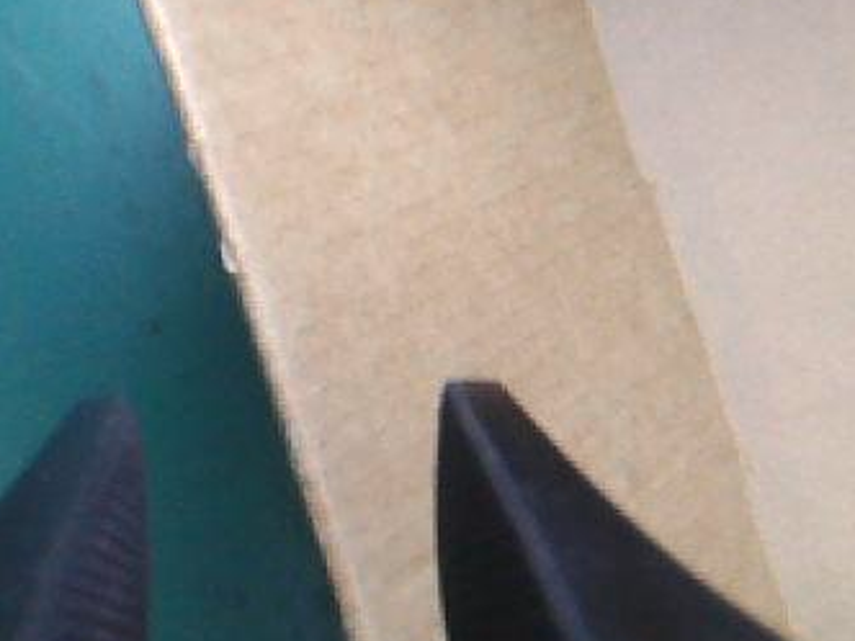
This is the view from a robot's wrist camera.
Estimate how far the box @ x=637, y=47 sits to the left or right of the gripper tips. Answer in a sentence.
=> Relative to the jaws, the side-to-side position of the box @ x=637, y=47 is 3.1 in to the right.
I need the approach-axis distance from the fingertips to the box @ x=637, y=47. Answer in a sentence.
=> Projected onto the approach axis, the distance from the fingertips to the box @ x=637, y=47 comes to 6.8 in.
